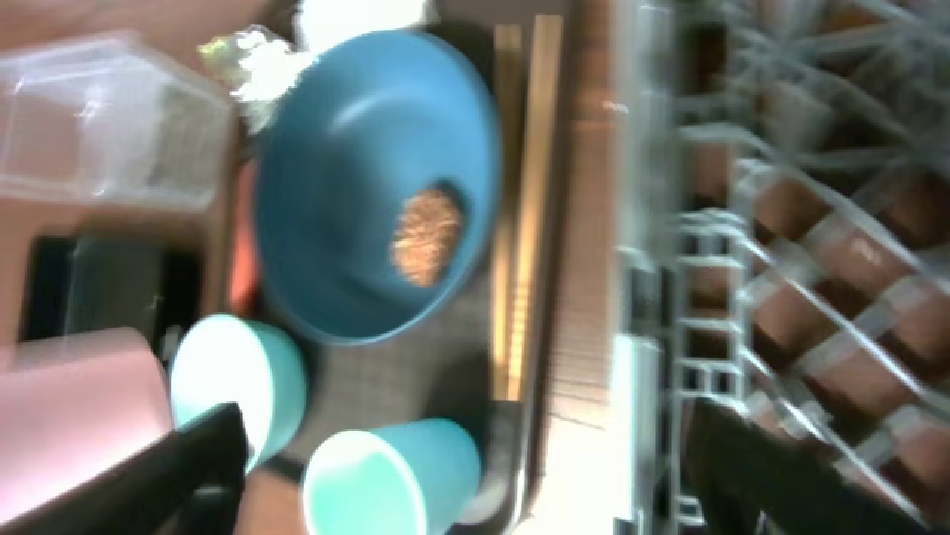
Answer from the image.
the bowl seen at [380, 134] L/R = left
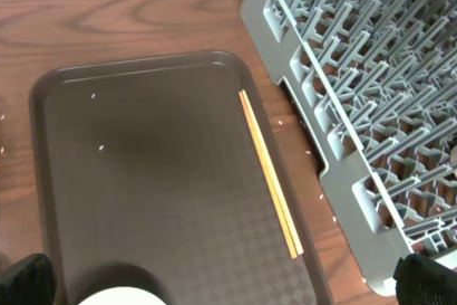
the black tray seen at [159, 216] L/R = left
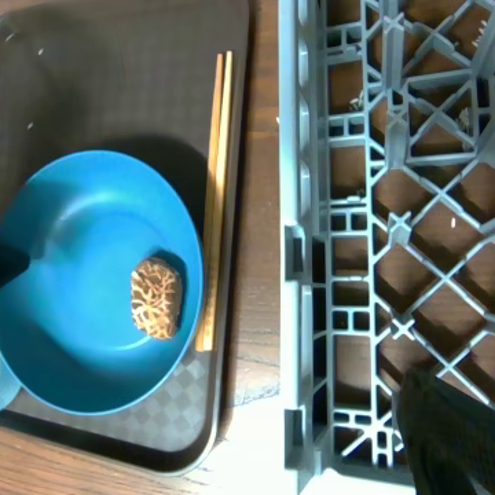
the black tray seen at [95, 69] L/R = left
